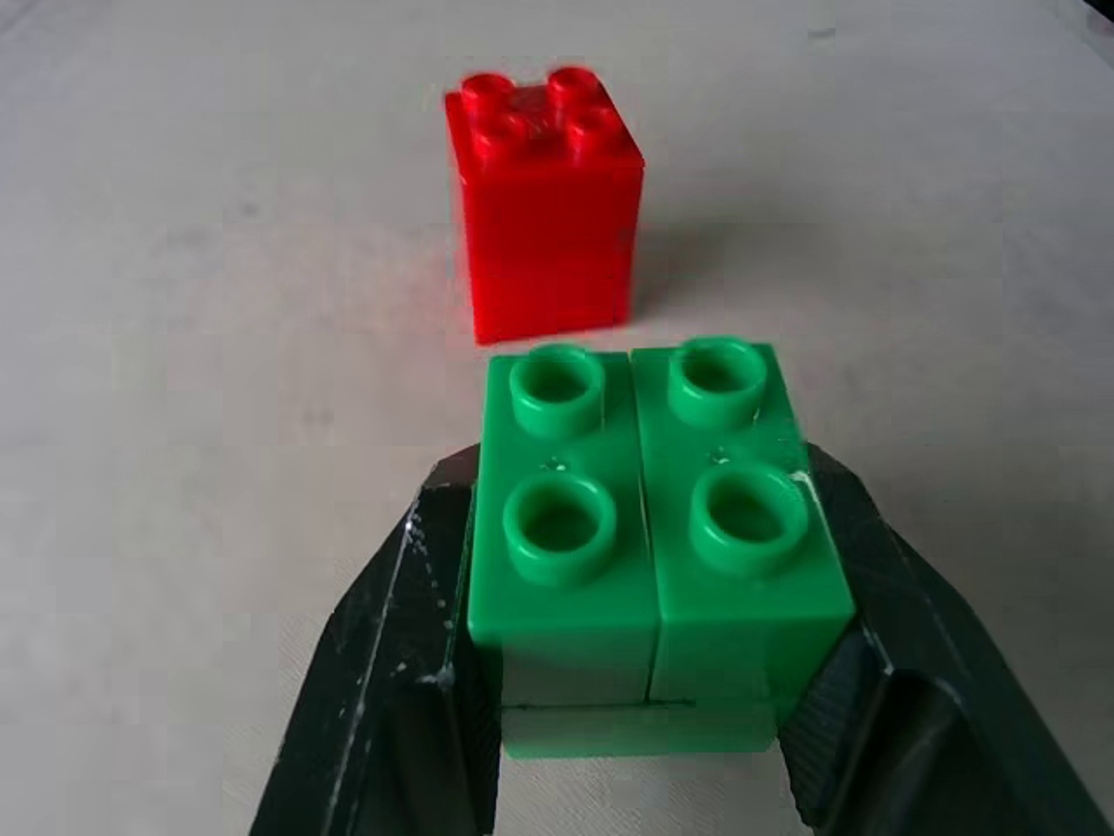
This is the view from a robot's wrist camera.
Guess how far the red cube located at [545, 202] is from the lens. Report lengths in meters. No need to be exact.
0.12 meters
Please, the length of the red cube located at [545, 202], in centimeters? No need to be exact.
5 centimeters
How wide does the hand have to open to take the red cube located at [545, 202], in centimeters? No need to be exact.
3 centimeters
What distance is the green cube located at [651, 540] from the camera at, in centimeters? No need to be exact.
6 centimeters
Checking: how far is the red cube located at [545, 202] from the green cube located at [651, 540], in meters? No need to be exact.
0.08 meters
